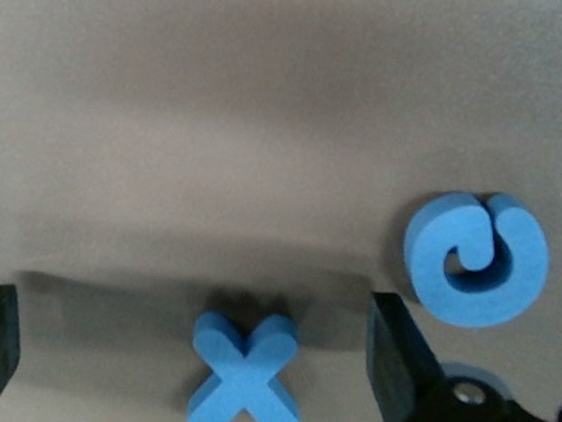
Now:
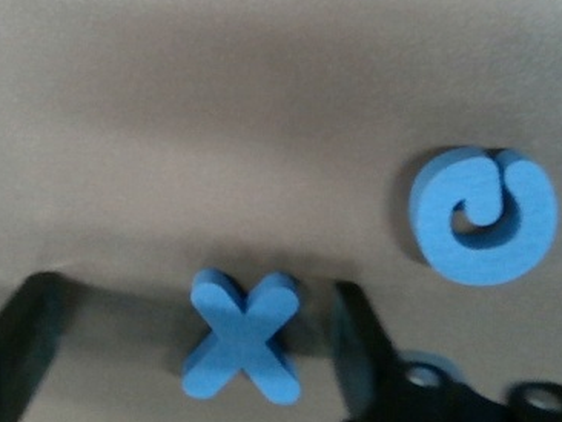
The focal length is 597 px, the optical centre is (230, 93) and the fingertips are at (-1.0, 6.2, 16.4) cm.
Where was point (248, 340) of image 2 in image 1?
[249, 382]
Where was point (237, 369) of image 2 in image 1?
[239, 408]
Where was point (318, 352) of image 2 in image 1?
[317, 391]
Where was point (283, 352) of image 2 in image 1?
[284, 391]
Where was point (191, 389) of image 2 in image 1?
out of view
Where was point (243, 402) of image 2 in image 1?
out of view
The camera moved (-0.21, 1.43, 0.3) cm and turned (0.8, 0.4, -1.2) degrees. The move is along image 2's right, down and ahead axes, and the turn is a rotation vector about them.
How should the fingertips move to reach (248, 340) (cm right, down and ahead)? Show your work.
Match in image 1: (249, 382)
Lens distortion: small
With the camera's turn undone = (249, 382) rotated by (-0.8, -0.4, 1.2) degrees = (239, 393)
Disparity in y = 393 - 340 = 53 px
Pixels from centre = 393 - 93 = 300 px
Depth = (focal length × move down - pixels from centre × move ahead) / disparity = (597 × 1.43 - 300 × 0.3) / 53 = (853.71 - 90) / 53 = 763.71 / 53 = 14.4 cm
Right of the camera = (x - centre x) × depth / focal length = (248 - 230) × 14.4 / 597 = 0.4 cm
Down from the camera = (y - centre y) × depth / focal length = (340 - 93) × 14.4 / 597 = 6.0 cm
Offset = (right, down, depth) - fingertips = (0.4, 6.0, 14.4) - (-1.0, 6.2, 16.4) = (1.4, -0.2, -2.0) cm
Is that point where the fingertips would close? yes
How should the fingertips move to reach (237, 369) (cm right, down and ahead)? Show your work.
Match in image 1: (239, 408)
Lens distortion: small
With the camera's turn undone = (239, 408) rotated by (-0.8, -0.4, 1.2) degrees = (228, 419)
Disparity in y = 419 - 369 = 50 px
Pixels from centre = 419 - 93 = 326 px
Depth = (focal length × move down - pixels from centre × move ahead) / disparity = (597 × 1.43 - 326 × 0.3) / 50 = (853.71 - 97.8) / 50 = 755.91 / 50 = 15.1 cm
Right of the camera = (x - centre x) × depth / focal length = (237 - 230) × 15.1 / 597 = 0.2 cm
Down from the camera = (y - centre y) × depth / focal length = (369 - 93) × 15.1 / 597 = 7.0 cm
Offset = (right, down, depth) - fingertips = (0.2, 7.0, 15.1) - (-1.0, 6.2, 16.4) = (1.2, 0.8, -1.3) cm
Is that point where the fingertips would close? yes
